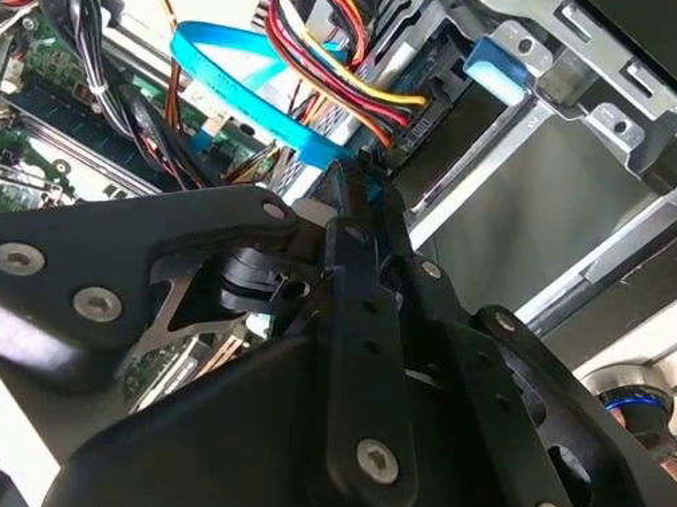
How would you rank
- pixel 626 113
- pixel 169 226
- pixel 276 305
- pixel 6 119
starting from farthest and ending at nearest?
1. pixel 6 119
2. pixel 626 113
3. pixel 276 305
4. pixel 169 226

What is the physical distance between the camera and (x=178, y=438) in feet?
0.203

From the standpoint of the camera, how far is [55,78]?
0.939 ft

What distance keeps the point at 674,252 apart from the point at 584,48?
6.5cm

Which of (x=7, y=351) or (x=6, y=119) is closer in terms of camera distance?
(x=7, y=351)

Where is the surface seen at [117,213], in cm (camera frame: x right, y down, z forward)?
(-3.7, -0.7, 8.7)

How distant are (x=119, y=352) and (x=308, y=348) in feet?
0.097

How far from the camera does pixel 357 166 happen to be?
151 mm

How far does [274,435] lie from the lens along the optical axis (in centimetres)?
6.9

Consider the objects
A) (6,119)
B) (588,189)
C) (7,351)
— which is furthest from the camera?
(6,119)

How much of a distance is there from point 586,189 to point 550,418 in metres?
0.128

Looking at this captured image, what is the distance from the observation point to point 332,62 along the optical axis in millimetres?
146

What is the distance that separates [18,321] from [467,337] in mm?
72

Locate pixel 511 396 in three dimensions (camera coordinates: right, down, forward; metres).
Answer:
(0.028, 0.023, 0.088)

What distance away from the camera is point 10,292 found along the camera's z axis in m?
0.065

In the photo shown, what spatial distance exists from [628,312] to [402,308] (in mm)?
84

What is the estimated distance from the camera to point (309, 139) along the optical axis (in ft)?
0.526

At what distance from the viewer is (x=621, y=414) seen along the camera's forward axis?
1.297ft

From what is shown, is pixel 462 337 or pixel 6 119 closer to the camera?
pixel 462 337

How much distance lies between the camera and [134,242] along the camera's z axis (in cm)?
8.3

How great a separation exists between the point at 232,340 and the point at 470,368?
0.308 meters

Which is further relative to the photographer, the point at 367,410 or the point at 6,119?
the point at 6,119

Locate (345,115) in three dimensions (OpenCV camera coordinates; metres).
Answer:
(0.002, -0.042, 0.161)
